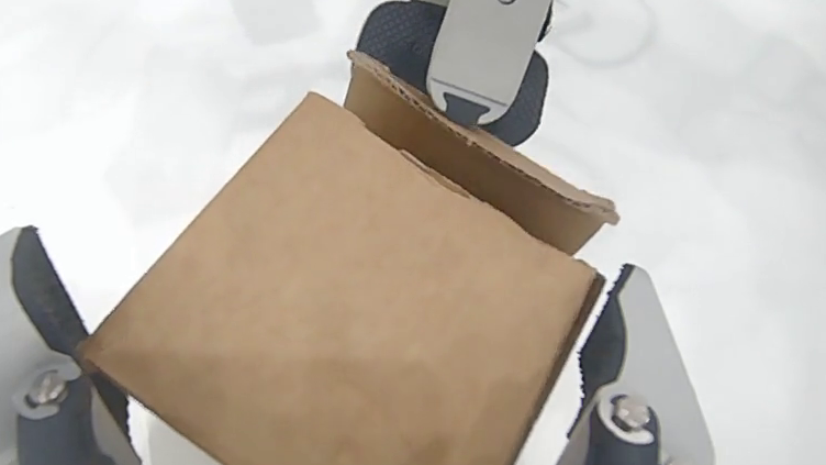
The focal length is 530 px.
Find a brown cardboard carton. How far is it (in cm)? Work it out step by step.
Pixel: (364, 325)
Endpoints: (222, 189), (532, 421)
Size in the image = sqrt((532 - 222)^2 + (421 - 189)^2) = 387 px
True size ≈ 8.0 cm
Distance = focal length * true size / size in the image = 530 * 8.0 / 387 = 11.0 cm
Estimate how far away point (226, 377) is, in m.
0.095
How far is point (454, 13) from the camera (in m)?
0.114
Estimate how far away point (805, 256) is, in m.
0.226
